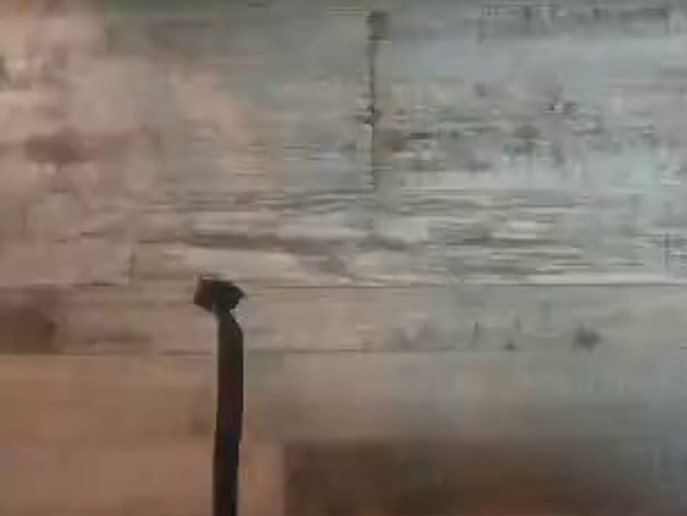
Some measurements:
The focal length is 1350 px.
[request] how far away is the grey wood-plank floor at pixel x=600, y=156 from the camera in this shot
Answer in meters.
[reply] Depth: 0.992 meters.
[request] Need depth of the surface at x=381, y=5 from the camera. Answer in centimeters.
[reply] 102.4 centimeters, roughly.
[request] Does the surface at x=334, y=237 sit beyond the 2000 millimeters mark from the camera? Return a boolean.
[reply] false
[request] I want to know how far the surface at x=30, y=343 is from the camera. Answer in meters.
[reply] Roughly 1.033 meters from the viewpoint.
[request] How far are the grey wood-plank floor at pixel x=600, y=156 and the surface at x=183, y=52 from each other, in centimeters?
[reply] Roughly 31.6 centimeters in a straight line.
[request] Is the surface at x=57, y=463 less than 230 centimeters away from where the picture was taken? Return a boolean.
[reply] true
